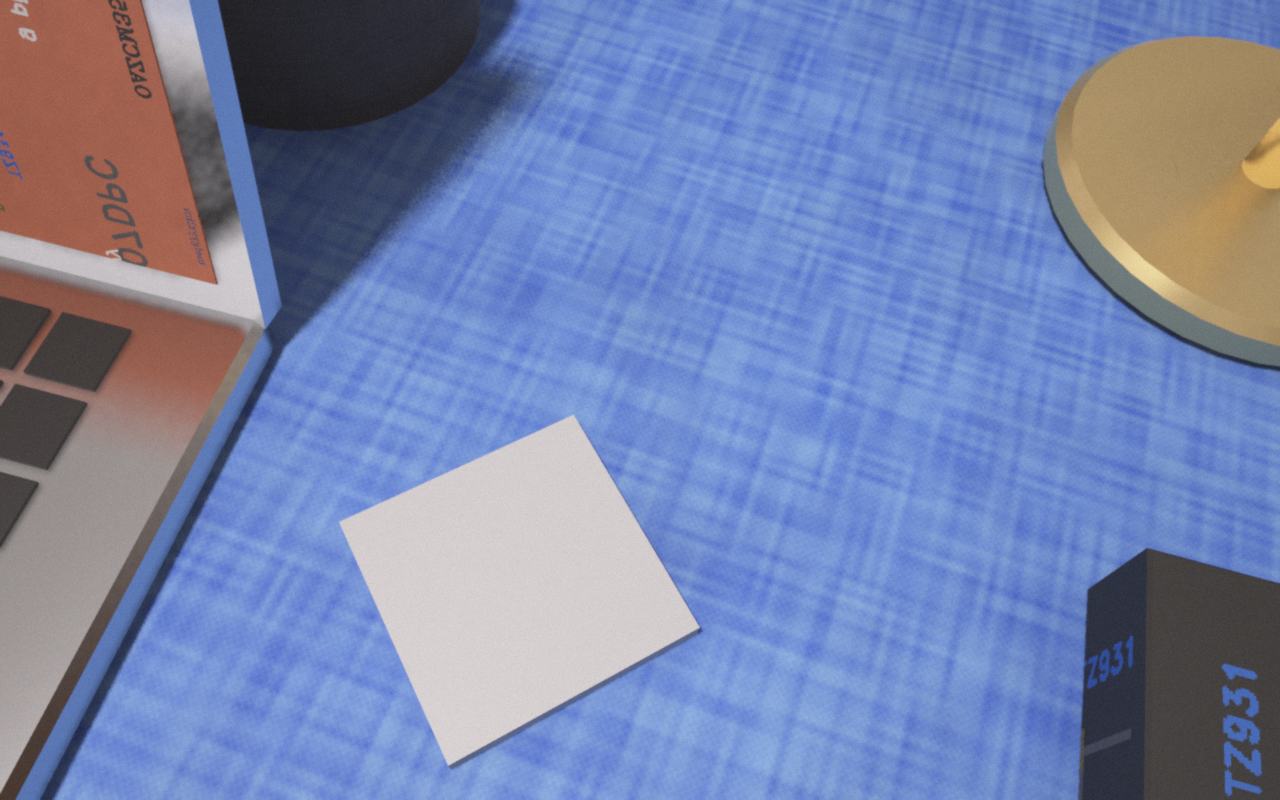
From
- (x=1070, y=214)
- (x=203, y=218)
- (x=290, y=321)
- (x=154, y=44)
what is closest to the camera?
(x=154, y=44)

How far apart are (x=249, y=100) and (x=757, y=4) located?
0.493 ft

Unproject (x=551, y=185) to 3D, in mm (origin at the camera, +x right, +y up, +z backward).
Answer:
(-23, 57, -262)

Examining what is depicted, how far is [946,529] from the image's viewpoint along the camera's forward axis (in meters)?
0.221

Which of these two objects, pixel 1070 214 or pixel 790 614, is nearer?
pixel 790 614

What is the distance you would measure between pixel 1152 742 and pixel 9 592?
0.696 ft

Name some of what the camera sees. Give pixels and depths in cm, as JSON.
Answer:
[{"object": "tile", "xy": [515, 587], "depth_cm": 20.3}]

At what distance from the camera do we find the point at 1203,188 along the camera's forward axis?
257 mm

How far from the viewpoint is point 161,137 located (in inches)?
7.42

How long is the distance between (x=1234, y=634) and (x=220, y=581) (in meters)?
0.199

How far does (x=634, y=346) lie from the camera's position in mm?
239

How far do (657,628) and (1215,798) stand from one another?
0.102 metres

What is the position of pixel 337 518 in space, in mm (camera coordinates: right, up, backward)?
(-65, -25, -213)

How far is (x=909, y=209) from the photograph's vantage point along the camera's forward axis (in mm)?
266

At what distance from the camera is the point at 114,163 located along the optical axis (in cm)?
19.6

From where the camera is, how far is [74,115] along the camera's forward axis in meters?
0.189

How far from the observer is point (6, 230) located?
218mm

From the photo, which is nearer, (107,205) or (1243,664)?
(1243,664)
